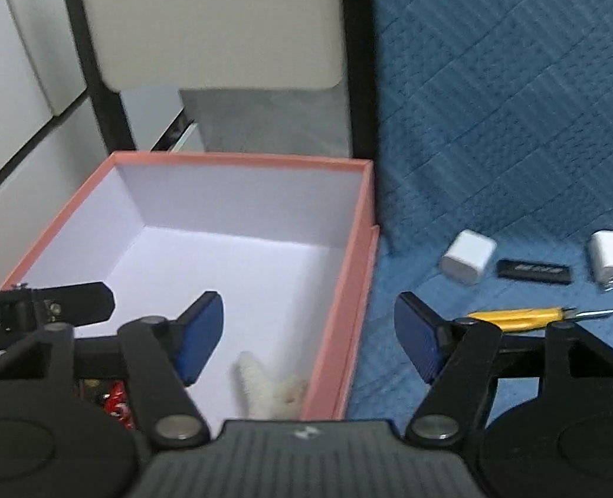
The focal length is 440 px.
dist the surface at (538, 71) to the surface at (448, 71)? About 0.083 meters.
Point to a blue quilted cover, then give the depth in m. (537, 68), 0.321 meters
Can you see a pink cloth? no
